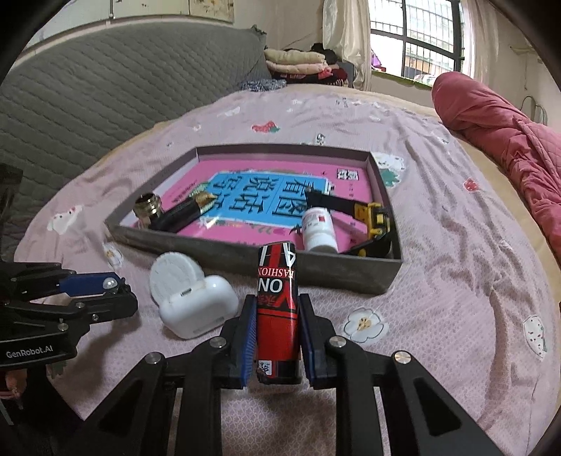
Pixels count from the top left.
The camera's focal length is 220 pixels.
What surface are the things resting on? A bed with a floral cover
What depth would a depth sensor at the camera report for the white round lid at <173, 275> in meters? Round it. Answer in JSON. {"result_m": 0.16}
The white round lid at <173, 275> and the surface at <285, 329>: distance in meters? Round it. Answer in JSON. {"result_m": 0.11}
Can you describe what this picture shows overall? A black gripper holds an upright red and black object above a bed with a floral cover. Behind it is a shallow dark tray with a pink and blue inside, holding several small items, and two white objects lie in front of the tray. A grey padded headboard, folded fabrics and a window are in the background.
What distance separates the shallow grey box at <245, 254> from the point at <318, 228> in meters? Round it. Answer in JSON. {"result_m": 0.06}
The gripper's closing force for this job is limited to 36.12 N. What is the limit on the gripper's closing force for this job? The closing force is limited to 36.12 N.
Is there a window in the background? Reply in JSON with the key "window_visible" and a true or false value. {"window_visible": true}
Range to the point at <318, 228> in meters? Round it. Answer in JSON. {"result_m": 0.16}
